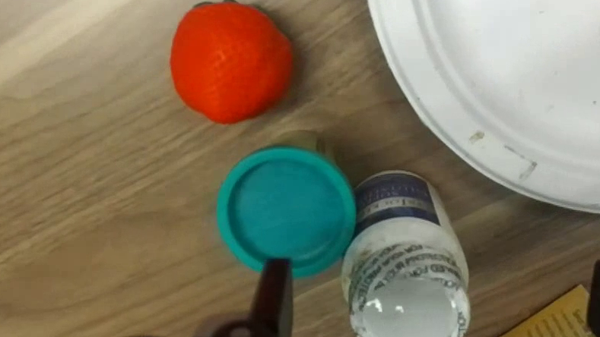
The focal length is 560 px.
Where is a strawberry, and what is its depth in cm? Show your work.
Pixel: (231, 61)
Opposite edges: (170, 70), (293, 53)
Span in the image = √((293 - 170)² + (70 - 53)²) = 124 px
True span ≈ 4.6 cm
Distance from the camera = focal length · true span / span in the image = 560 · 4.6 / 124 = 20.8 cm
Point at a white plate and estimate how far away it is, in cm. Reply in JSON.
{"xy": [557, 61], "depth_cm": 23.0}
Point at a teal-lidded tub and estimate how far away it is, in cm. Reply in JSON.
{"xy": [286, 209], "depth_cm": 20.6}
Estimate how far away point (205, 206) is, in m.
0.261
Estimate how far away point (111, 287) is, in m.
0.280
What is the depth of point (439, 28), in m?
0.220
